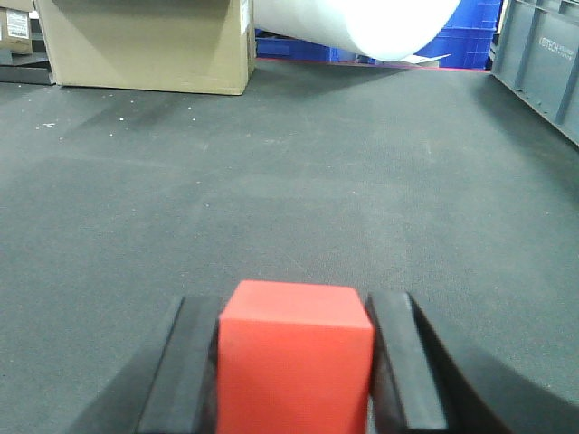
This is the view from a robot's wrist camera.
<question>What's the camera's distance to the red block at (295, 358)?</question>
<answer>Maybe 9.2 cm.</answer>
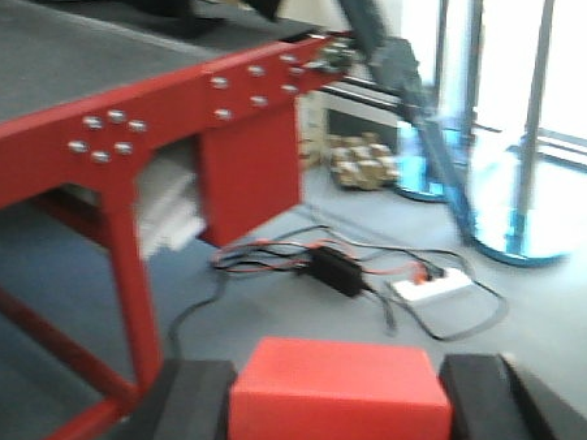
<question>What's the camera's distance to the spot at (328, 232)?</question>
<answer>Maybe 203.5 cm.</answer>
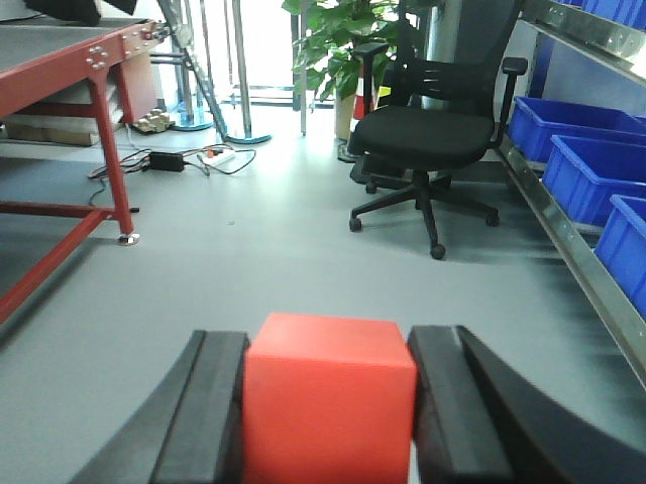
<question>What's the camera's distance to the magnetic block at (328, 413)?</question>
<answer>Maybe 9.0 cm.</answer>
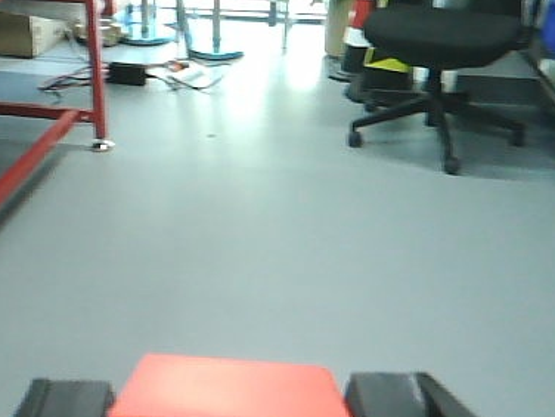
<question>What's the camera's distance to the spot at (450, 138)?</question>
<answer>Maybe 252.6 cm.</answer>
